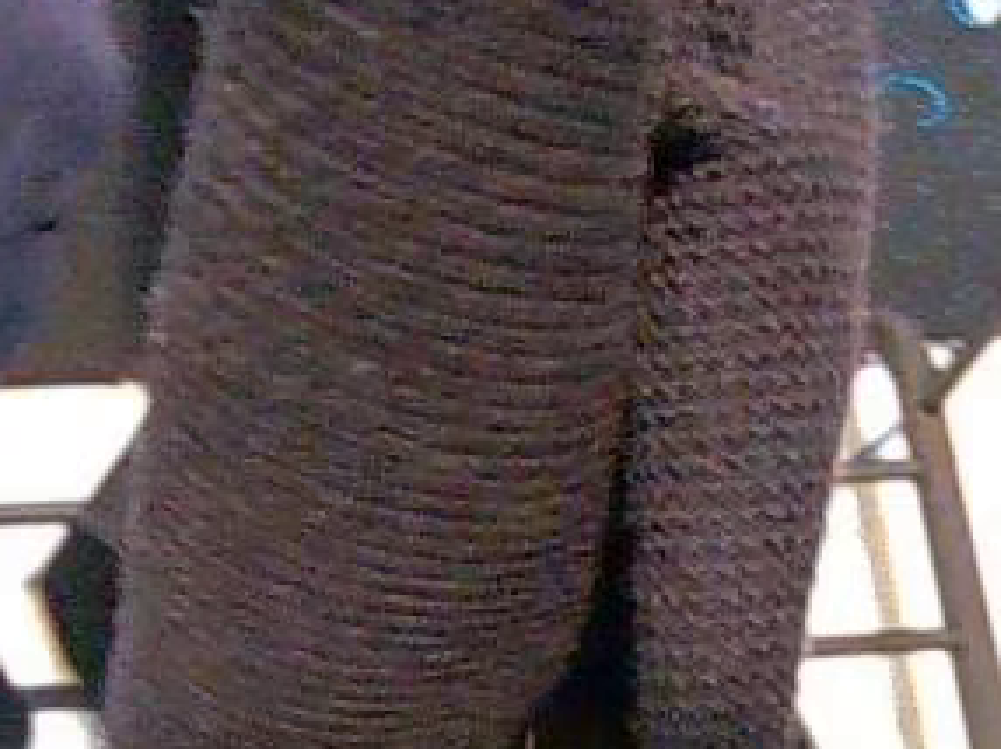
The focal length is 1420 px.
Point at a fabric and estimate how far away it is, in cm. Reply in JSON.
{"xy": [519, 215], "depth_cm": 6.3}
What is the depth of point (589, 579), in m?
0.07
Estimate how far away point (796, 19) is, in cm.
6.7
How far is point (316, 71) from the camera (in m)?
0.06
